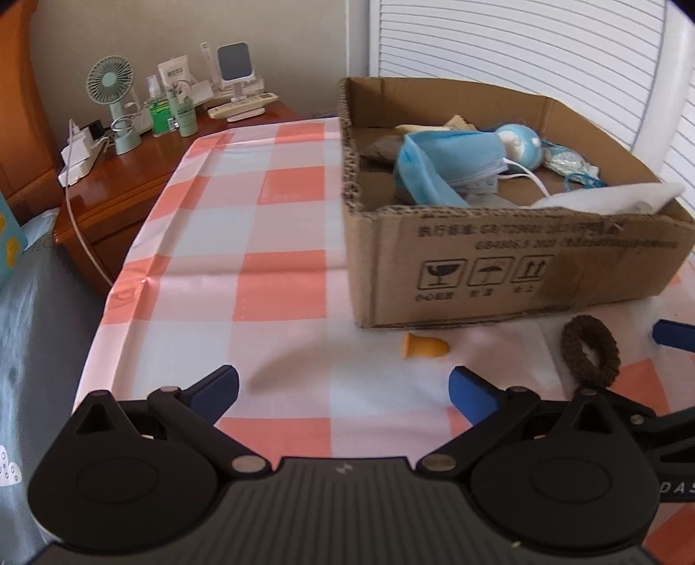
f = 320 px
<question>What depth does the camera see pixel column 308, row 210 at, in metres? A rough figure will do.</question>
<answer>Somewhere near 0.24 metres.</answer>
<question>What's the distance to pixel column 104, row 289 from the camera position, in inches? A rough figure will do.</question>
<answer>It's about 18 inches away.</answer>
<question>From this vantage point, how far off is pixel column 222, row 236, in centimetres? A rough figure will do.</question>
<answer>Somewhere near 22 centimetres.</answer>
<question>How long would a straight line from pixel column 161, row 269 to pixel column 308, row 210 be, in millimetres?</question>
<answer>Roughly 118 millimetres in a straight line.</answer>
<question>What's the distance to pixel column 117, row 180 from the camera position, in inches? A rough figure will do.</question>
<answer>Estimated at 17 inches.</answer>
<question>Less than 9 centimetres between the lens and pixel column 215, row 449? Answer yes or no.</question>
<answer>Yes.</answer>
